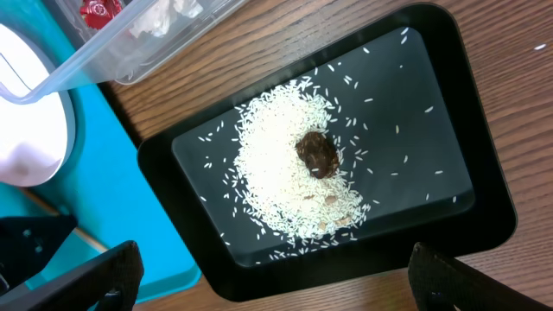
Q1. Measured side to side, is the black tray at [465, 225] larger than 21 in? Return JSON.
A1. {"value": false}

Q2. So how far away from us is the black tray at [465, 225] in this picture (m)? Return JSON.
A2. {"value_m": 0.237}

